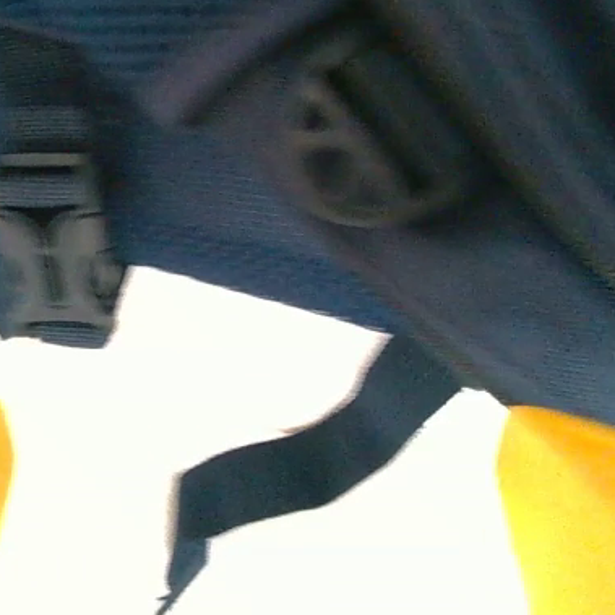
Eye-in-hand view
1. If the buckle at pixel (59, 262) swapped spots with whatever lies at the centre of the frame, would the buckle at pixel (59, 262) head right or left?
Right
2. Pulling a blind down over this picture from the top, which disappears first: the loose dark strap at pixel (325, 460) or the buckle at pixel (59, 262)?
The buckle
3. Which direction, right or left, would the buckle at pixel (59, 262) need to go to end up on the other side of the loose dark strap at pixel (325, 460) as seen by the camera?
Right
